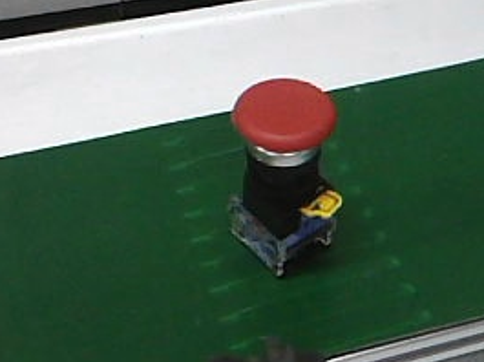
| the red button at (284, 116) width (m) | 0.037 |
